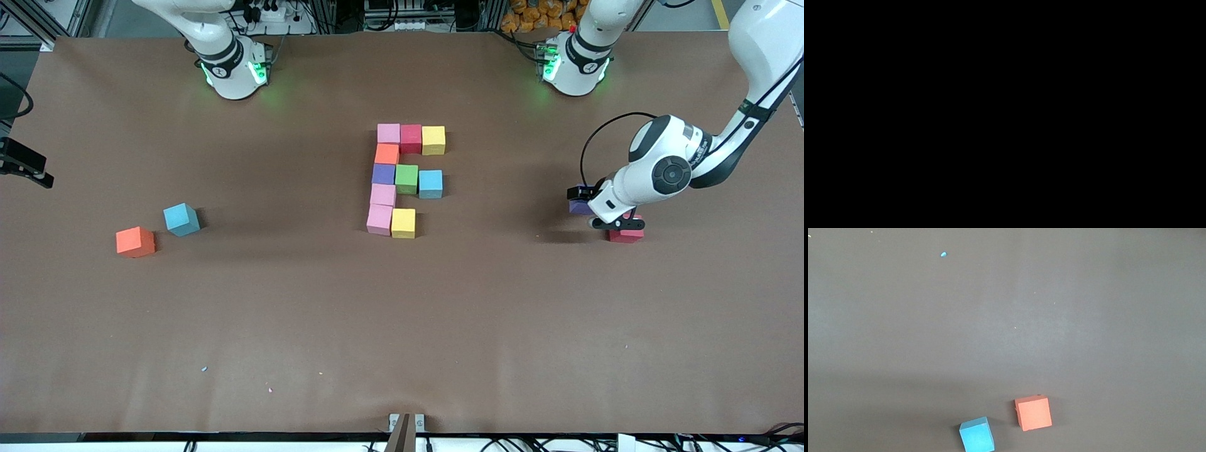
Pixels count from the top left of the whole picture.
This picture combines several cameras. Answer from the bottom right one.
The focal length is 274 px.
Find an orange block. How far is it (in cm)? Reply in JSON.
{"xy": [1033, 412], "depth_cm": 55.8}
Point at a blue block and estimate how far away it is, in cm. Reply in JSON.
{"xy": [977, 437], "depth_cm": 56.3}
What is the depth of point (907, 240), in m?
0.585
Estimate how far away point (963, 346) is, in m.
0.604
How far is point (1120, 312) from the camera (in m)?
0.605
